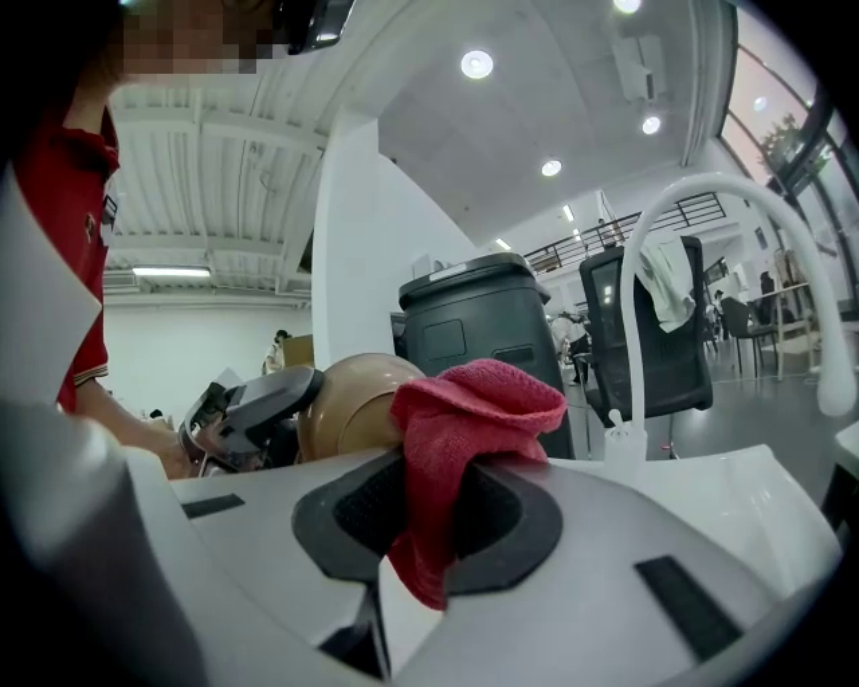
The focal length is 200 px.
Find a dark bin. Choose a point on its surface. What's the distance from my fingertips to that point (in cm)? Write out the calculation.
Where the fingertips would meet: pixel (420, 437), depth: about 10.7 cm
Dark bin: pixel (482, 315), depth: about 65.2 cm
Ahead = object depth - fingertip depth = 65.2 - 10.7 = 54.5 cm
Right of the fingertips: about 17.0 cm
Down from the fingertips: about -13.8 cm
Straight-line distance = sqrt(ahead^2 + right^2 + down^2) = sqrt(54.5^2 + 17.0^2 + (-13.8)^2) = 58.7 cm
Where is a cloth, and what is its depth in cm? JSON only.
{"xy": [462, 421], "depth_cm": 8.5}
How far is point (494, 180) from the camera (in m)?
3.73
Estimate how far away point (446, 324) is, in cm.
70.7
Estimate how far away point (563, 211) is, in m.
4.23
